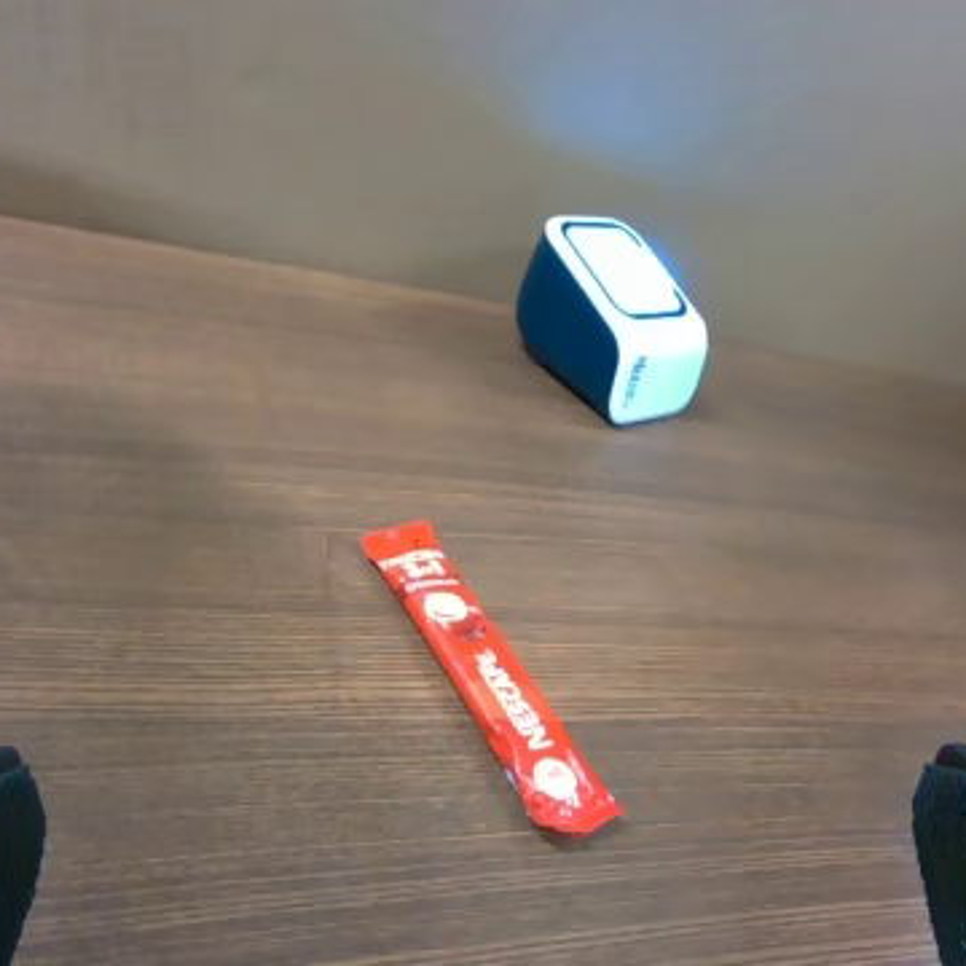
Width of the scanner greater than 6 centimetres? Write 1 for yes and 0 for no.
Answer: 1
